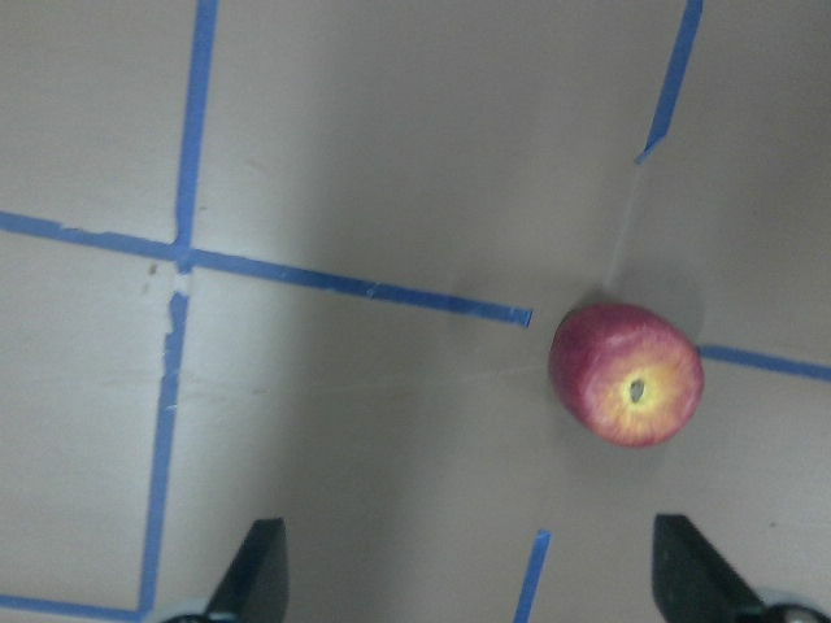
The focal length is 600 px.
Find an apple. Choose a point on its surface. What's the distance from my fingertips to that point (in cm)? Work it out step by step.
Where the fingertips would meet: at (465, 529), depth: about 16.0 cm
Apple: at (627, 375), depth: about 29.8 cm
Forward = object depth - fingertip depth = 29.8 - 16.0 = 13.8 cm
Right of the fingertips: about 9.1 cm
Down from the fingertips: about -2.7 cm
Total distance = sqrt(forward^2 + right^2 + down^2) = sqrt(13.8^2 + 9.1^2 + (-2.7)^2) = 16.7 cm
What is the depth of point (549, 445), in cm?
37.1
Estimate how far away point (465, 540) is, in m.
0.38
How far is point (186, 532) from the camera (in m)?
0.37
